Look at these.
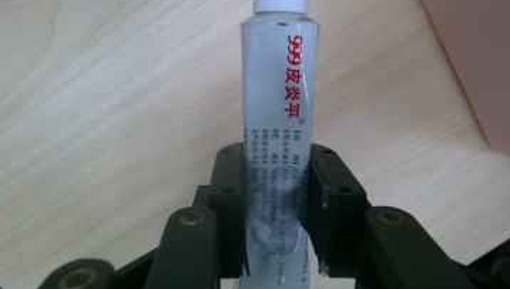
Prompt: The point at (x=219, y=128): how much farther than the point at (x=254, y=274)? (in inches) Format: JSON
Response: {"value_in": 2.6}

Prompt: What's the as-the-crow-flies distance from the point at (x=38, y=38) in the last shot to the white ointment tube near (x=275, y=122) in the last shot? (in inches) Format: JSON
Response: {"value_in": 5.1}

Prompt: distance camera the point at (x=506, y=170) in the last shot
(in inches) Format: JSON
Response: {"value_in": 7.7}

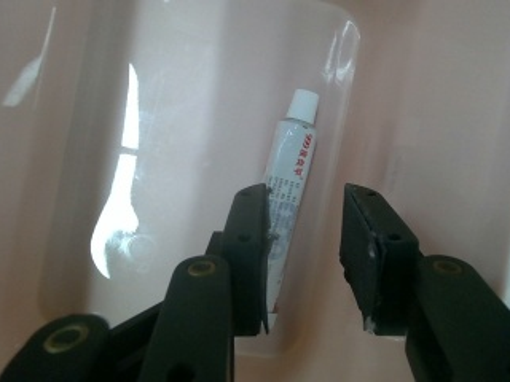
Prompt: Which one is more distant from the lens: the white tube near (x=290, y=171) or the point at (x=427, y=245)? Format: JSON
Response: {"value": "white tube near (x=290, y=171)"}

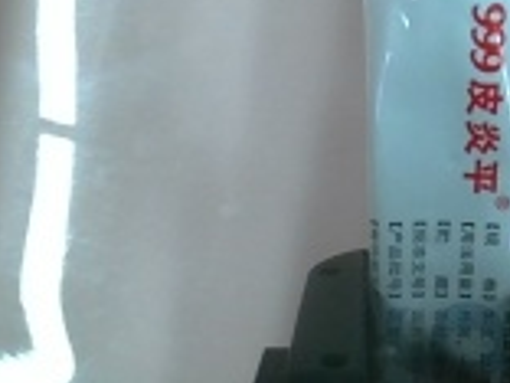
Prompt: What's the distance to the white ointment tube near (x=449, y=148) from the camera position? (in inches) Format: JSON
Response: {"value_in": 3.5}

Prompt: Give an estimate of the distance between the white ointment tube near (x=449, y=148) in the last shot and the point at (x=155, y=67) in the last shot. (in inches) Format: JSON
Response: {"value_in": 3.2}

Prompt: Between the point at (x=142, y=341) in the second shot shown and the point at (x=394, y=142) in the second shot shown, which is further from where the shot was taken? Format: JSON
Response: {"value": "point at (x=394, y=142) in the second shot shown"}

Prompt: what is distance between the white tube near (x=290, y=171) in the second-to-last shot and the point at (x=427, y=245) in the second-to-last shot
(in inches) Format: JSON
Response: {"value_in": 3.5}

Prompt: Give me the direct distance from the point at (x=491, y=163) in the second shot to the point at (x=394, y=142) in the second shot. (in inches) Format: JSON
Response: {"value_in": 2.3}

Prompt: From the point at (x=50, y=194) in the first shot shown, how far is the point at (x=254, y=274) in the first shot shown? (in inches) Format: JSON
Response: {"value_in": 4.8}

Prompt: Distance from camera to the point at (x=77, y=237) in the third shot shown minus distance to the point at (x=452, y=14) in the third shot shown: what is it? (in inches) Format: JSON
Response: {"value_in": 2.7}

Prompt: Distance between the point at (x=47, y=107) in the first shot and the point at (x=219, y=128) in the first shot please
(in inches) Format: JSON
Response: {"value_in": 3.4}

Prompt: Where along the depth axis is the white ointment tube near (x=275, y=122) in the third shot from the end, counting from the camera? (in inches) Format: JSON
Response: {"value_in": 3.6}

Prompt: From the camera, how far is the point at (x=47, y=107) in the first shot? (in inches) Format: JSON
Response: {"value_in": 5.9}

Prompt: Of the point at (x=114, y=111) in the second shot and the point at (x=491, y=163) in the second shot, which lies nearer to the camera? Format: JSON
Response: {"value": "point at (x=491, y=163) in the second shot"}

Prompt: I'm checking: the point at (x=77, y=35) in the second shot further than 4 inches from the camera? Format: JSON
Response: {"value": true}

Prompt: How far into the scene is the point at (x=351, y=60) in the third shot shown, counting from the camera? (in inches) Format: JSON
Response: {"value_in": 6.1}

